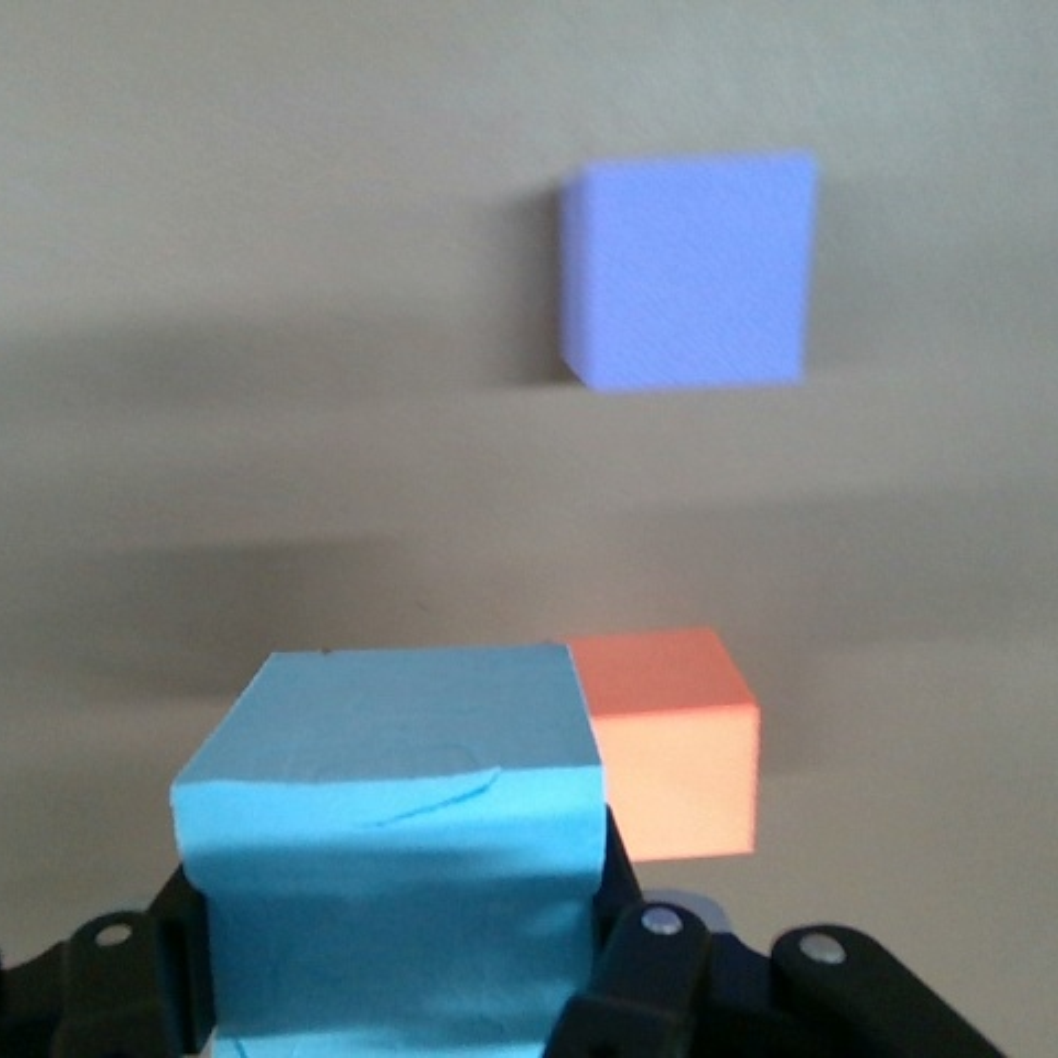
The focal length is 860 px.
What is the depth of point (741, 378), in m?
0.236
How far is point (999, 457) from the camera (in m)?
0.308
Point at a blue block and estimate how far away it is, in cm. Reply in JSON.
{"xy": [688, 252], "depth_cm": 22.4}
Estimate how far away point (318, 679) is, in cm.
15.9
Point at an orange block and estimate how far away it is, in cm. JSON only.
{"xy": [673, 710], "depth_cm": 28.6}
